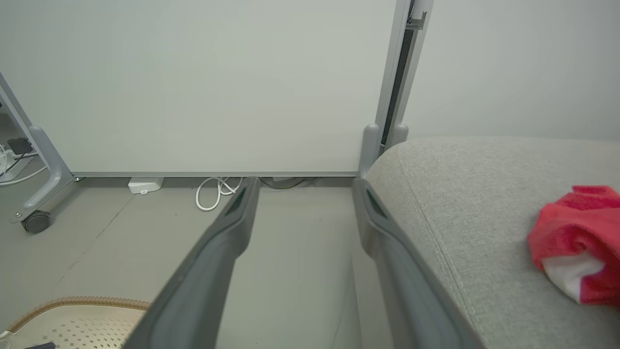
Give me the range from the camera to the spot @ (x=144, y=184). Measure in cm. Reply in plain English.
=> The camera sees the spot @ (x=144, y=184) at a depth of 74.8 cm.
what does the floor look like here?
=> it's a plain, smooth grey floor.
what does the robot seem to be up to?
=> it might be about to pick up the cloth and put it in the basket, but nothing is in the gripper yet.
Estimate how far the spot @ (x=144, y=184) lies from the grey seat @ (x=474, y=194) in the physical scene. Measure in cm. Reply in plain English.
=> The actual distance between the grey seat @ (x=474, y=194) and the spot @ (x=144, y=184) is close to 86.4 cm.
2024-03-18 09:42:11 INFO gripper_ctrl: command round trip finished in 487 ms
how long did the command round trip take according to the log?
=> 487 ms
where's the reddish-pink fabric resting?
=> on the grey cushioned seat
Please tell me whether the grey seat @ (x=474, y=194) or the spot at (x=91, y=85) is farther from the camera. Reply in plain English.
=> Between the grey seat @ (x=474, y=194) and the spot at (x=91, y=85), the object deeper in the scene is the spot at (x=91, y=85).
